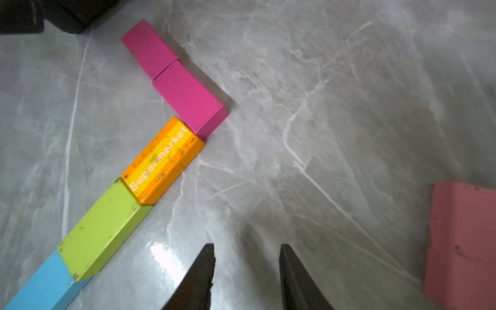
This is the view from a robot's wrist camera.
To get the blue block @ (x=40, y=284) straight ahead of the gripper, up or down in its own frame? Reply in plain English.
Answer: For pointing at the blue block @ (x=40, y=284), the required vertical shift in the gripper's own frame is down.
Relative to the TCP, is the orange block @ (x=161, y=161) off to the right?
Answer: no
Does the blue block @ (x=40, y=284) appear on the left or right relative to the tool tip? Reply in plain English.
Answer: I'm going with left.
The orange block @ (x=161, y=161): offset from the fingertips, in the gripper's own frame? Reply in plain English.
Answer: It's 6.2 centimeters to the left, 2.8 centimeters up and 4.6 centimeters forward.
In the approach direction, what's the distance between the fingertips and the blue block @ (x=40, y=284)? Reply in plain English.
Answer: Approximately 0.5 centimeters.
